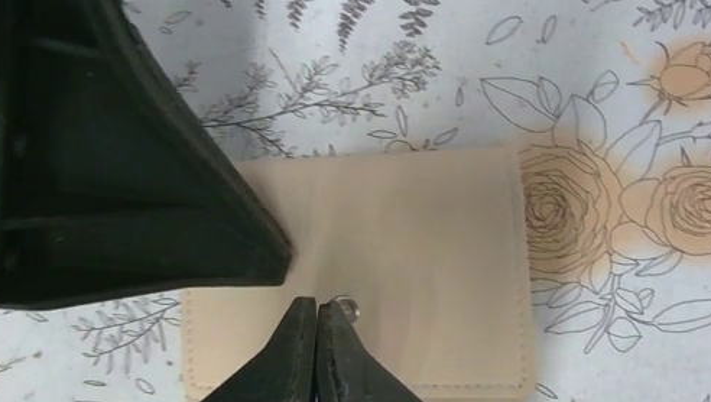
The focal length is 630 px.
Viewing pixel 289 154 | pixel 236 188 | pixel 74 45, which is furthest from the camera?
pixel 289 154

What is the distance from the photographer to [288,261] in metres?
0.181

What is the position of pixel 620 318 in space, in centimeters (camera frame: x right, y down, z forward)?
(7.7, 3.5, 18.5)

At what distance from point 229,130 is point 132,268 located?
6.8 centimetres

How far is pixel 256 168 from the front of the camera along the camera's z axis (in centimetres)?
20.0

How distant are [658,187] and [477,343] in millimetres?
71

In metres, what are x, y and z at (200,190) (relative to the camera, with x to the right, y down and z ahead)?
(-0.039, -0.003, 0.154)

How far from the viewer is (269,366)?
0.318ft

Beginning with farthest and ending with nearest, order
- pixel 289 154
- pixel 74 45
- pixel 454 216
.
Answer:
pixel 289 154, pixel 454 216, pixel 74 45

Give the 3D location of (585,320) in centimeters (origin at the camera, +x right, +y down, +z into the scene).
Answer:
(6.8, 3.5, 18.6)

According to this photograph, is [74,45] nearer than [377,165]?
Yes

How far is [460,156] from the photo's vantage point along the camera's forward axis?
185 mm

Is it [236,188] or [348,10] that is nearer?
[236,188]

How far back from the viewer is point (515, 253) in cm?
17.6

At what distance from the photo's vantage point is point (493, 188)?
18.0 centimetres

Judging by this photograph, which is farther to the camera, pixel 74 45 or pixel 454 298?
pixel 454 298

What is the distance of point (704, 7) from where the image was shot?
0.628 feet

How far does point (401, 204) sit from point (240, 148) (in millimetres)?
60

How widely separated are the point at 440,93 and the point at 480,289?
64mm

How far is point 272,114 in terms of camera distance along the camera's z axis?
0.683 feet

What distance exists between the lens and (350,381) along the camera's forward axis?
92 mm

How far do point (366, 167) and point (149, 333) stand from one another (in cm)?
9.3

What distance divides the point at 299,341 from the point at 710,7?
0.530ft
